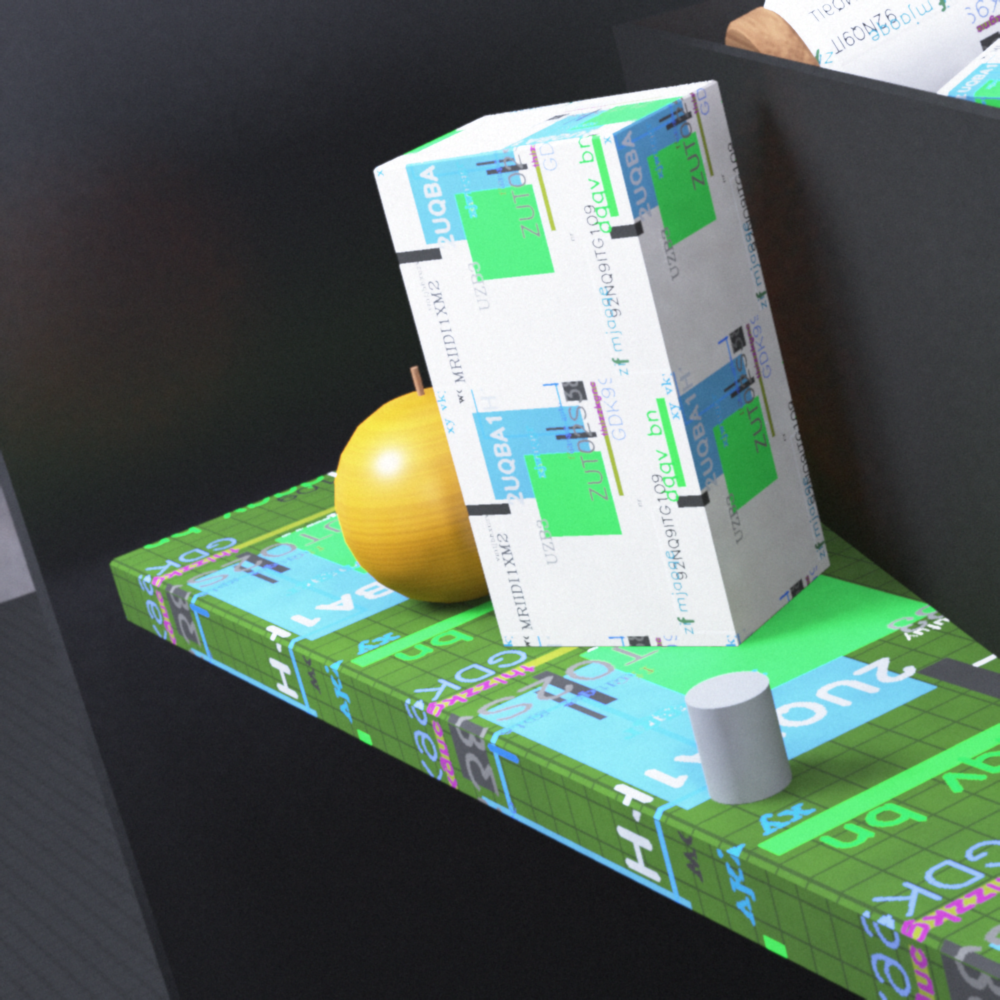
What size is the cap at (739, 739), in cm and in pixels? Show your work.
True span ~ 3.6 cm
Edge pixels: (723, 674), (754, 801)
Span in pixels = sqrt((754 - 723)**2 + (801 - 674)**2) = 131 px
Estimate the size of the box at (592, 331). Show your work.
True span ~ 17.9 cm
Edge pixels: (541, 108), (666, 646)
Span in pixels = sqrt((666 - 541)**2 + (646 - 108)**2) = 552 px
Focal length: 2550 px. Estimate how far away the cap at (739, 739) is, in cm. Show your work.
Depth = focal length * true span / span in pixels = 2550 * 3.6 / 131 = 70.1 cm
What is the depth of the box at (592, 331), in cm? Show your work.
Depth = focal length * true span / span in pixels = 2550 * 17.9 / 552 = 82.7 cm
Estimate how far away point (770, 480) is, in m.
0.820
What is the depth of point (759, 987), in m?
1.380
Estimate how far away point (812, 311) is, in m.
0.823
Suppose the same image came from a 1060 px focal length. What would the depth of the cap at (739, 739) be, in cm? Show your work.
Depth = focal length * true span / span in pixels = 1060 * 3.6 / 131 = 29.1 cm
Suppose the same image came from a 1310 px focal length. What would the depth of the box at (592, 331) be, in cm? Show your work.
Depth = focal length * true span / span in pixels = 1310 * 17.9 / 552 = 42.5 cm
